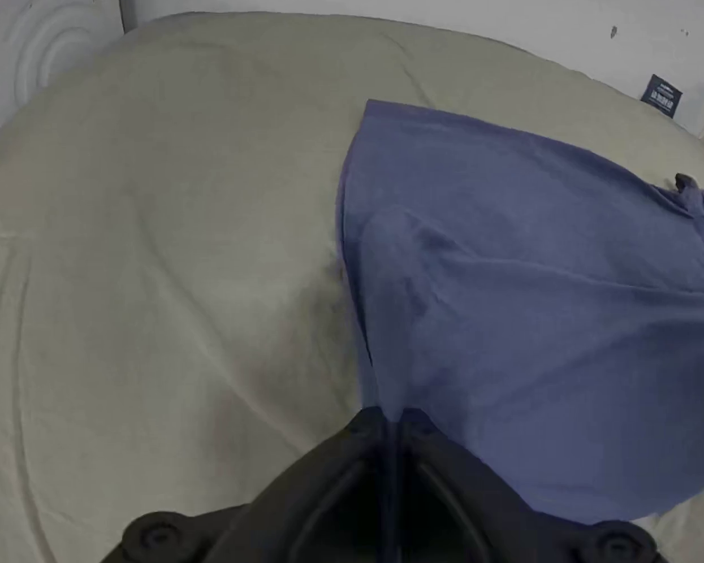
Is the point at 244,156 farther from the camera than the point at 544,268, or is it the other way around?
The point at 244,156.
How far away does the point at 138,141 sit from the point where this was shot?
Roughly 26.0 centimetres.
Estimate the distance between the camera and the point at 193,468.
Roughly 12.4 centimetres.
please estimate depth for the point at 211,501
Roughly 11.7 centimetres.
What is the depth value of the point at 300,388?
Roughly 15.0 centimetres.
Can you tell how far the point at 452,315 is from the camera?
Roughly 16.9 centimetres.
